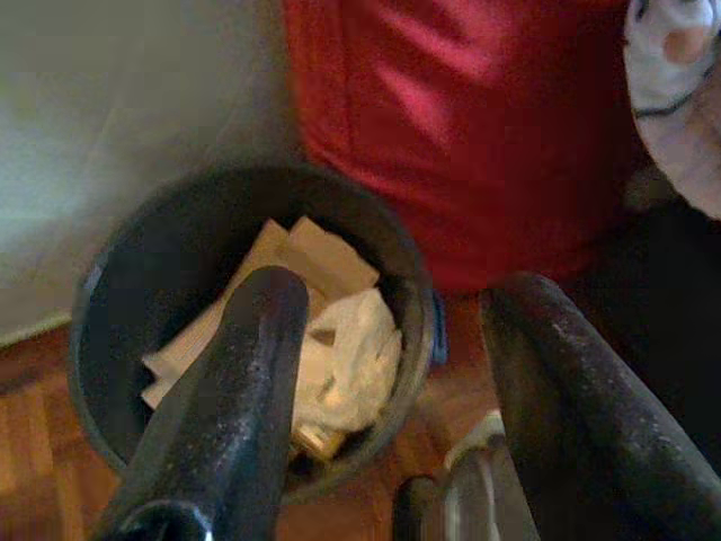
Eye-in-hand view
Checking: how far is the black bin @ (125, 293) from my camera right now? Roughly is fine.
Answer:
Approx. 41 centimetres
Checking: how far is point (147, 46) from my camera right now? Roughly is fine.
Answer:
Approx. 36 centimetres
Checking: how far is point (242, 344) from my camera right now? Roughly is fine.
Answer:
Approx. 7 centimetres
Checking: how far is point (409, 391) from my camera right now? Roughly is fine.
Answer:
Approx. 33 centimetres
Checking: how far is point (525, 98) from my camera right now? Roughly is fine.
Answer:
Approx. 34 centimetres
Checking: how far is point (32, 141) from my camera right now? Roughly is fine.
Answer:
Approx. 39 centimetres
